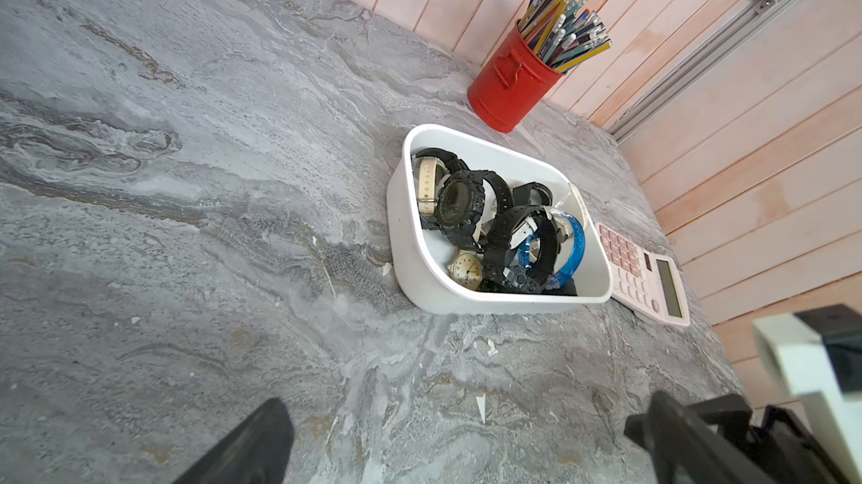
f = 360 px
| L/R of the black watch near (514,277) w.r.t. gripper | right |
| forward distance from the fingertips along the tool axis to the black watch near (514,277) | 18.5cm |
